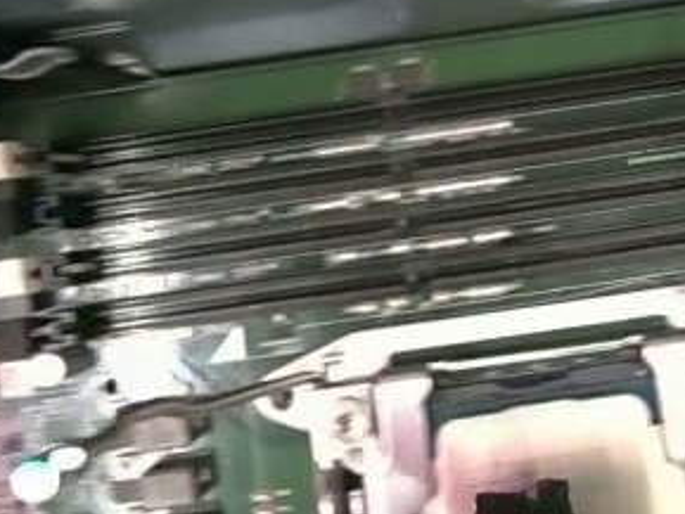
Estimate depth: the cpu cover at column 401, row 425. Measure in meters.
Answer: roughly 0.174 meters
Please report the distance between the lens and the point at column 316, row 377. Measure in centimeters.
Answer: roughly 18.0 centimeters
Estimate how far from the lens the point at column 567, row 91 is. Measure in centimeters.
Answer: roughly 17.1 centimeters
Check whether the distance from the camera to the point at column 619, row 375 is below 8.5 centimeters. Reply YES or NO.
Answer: NO
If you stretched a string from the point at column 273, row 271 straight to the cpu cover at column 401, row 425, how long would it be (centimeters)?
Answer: roughly 3.7 centimeters
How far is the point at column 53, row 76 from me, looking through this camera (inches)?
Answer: roughly 7.0 inches
